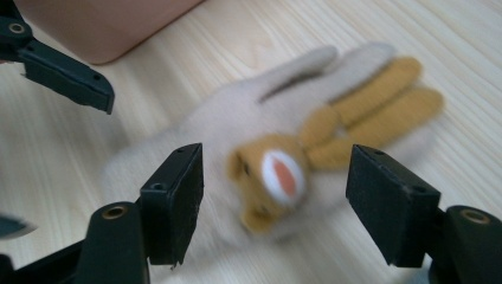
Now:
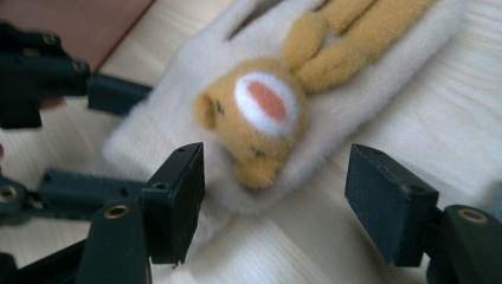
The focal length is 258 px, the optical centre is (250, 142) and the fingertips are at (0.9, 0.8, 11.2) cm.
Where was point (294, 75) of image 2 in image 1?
[305, 155]
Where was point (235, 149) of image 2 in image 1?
[247, 201]
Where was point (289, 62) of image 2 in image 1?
[304, 142]
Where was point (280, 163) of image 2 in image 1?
[278, 221]
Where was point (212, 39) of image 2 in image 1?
[248, 97]
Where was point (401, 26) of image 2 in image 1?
[388, 138]
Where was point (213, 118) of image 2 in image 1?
[239, 174]
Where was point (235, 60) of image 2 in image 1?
[263, 125]
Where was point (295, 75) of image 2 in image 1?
[306, 155]
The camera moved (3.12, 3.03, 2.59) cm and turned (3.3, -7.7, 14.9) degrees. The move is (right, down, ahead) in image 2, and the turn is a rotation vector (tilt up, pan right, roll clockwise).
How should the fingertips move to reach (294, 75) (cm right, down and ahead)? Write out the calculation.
Match in image 1: (305, 155)
Lens distortion: small
With the camera's turn undone = (305, 155) rotated by (-3.3, 7.7, -14.9) degrees = (346, 151)
Disparity in y = 151 − 75 = 76 px
Pixels from centre = 151 − 142 = 9 px
Depth = (focal length × move down − pixels from centre × move ahead) ÷ disparity = (258 × 3.03 − 9 × 2.59) ÷ 76 = (781.74 − 23.31) ÷ 76 = 758.43 ÷ 76 = 10.0 cm
Right of the camera = (x − centre x) × depth ÷ focal length = (294 − 250) × 10.0 ÷ 258 = 1.7 cm
Down from the camera = (y − centre y) × depth ÷ focal length = (75 − 142) × 10.0 ÷ 258 = -2.6 cm
From the fingertips = (right, down, depth) − fingertips = (1.7, -2.6, 10.0) − (0.9, 0.8, 11.2) = (0.8, -3.4, -1.2) cm
Between the fingers? no
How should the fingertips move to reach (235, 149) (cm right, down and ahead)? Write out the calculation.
Match in image 1: (247, 201)
Lens distortion: small
With the camera's turn undone = (247, 201) rotated by (-3.3, 7.7, -14.9) degrees = (299, 212)
Disparity in x = 299 − 235 = 64 px
Pixels from centre = 299 − 250 = 49 px
Depth = (focal length × move right − pixels from centre × move ahead) ÷ disparity = (258 × 3.12 − 49 × 2.59) ÷ 64 = (804.96 − 126.91) ÷ 64 = 678.05 ÷ 64 = 10.6 cm
Right of the camera = (x − centre x) × depth ÷ focal length = (235 − 250) × 10.6 ÷ 258 = -0.6 cm
Down from the camera = (y − centre y) × depth ÷ focal length = (149 − 142) × 10.6 ÷ 258 = 0.3 cm
From the fingertips = (right, down, depth) − fingertips = (-0.6, 0.3, 10.6) − (0.9, 0.8, 11.2) = (-1.5, -0.5, -0.6) cm
Between the fingers? yes
